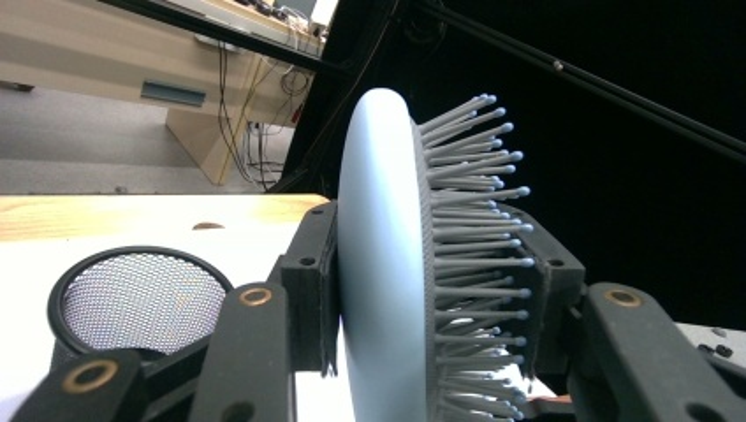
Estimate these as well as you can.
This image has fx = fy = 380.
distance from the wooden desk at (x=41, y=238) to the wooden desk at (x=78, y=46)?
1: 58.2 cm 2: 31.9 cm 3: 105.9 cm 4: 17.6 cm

3

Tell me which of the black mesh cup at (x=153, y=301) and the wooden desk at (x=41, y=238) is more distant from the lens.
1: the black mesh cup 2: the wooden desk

2

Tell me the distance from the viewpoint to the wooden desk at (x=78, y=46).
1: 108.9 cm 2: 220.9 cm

1

